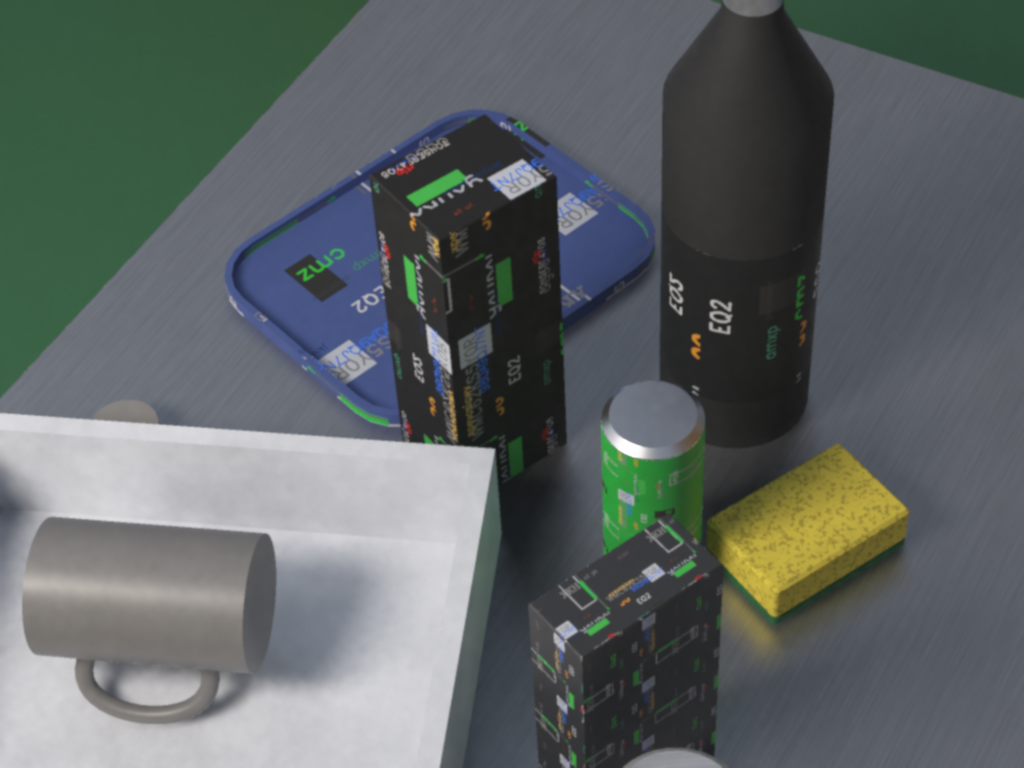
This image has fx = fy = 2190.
Estimate the distance that separates the point at x=211, y=545 and the sponge near x=807, y=533. (Unit: cm) No need to be exact. Tell me briefly. Answer: Close to 32 centimeters.
Estimate the real-world distance between the box near x=474, y=295 and the mug near x=149, y=604. (Unit: cm) No need to be exact. Tell me briefly. Answer: Straight line: 23 centimeters.
What is the depth value of the box near x=474, y=295, in cm? No need to be exact. Answer in a sentence. Answer: The camera is 114 centimeters from the box near x=474, y=295.
Can you tell how far the sponge near x=807, y=533 is from the camera, in cm? No need to be exact. Tell me briefly. Answer: Roughly 119 centimeters from the viewpoint.
What depth does the camera see the mug near x=149, y=604 at, in cm? No need to be exact. Tell me briefly. Answer: Somewhere near 110 centimeters.
distance the point at x=135, y=675 and the point at x=412, y=226
(Unit: cm) No need to be exact. Tell me briefly. Answer: 29 centimeters or so.
Distance of the point at x=347, y=589 from the lens, in cm? No need to be exact. Answer in a sentence. Answer: It's 121 centimeters away.
From the camera's point of view, is the point at x=412, y=226 more than 71 centimeters away? True or false? Answer: True.
